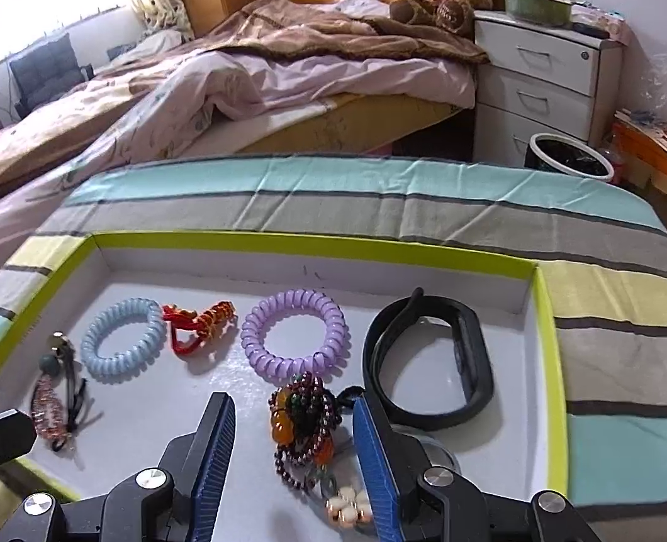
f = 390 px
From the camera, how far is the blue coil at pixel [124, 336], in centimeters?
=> 19.8
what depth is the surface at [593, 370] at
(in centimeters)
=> 15.7
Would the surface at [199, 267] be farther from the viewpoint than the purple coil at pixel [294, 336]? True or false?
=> true
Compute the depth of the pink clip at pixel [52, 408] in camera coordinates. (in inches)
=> 6.1
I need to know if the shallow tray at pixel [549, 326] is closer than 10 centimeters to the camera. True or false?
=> false
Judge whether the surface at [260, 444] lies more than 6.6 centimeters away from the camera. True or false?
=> true
